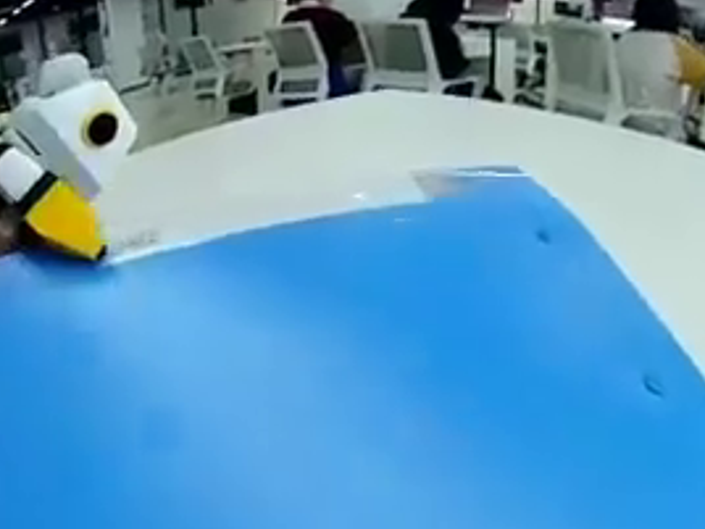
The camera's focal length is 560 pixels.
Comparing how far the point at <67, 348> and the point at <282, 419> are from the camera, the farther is the point at <67, 348>.
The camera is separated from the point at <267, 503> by 14.2 cm.
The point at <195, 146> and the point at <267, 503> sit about 56.5 cm from each other.
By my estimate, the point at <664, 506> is 14.0 cm from the camera.
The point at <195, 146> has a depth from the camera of 64.0 cm.
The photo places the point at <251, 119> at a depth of 77.7 cm.
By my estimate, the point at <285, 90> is 347.1 cm from the camera.
